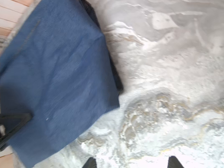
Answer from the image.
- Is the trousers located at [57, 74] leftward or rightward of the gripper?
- left
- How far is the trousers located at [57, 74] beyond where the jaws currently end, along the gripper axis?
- 6.6 in
